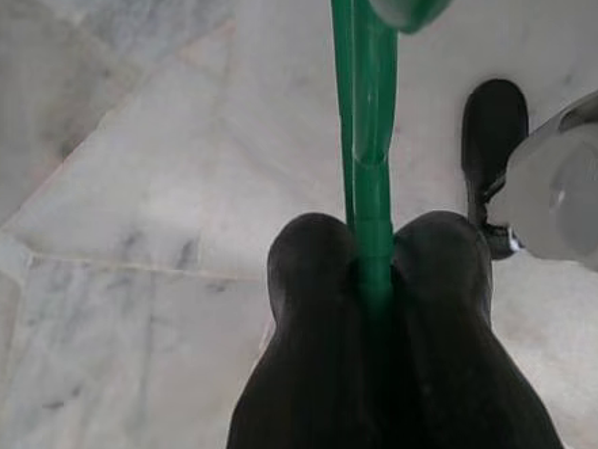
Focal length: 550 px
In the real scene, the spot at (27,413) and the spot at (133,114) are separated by 44.0cm, point to point.
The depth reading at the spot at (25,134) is 66.8cm.
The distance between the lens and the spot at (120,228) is 67.7cm.
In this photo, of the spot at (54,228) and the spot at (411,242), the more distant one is the spot at (54,228).
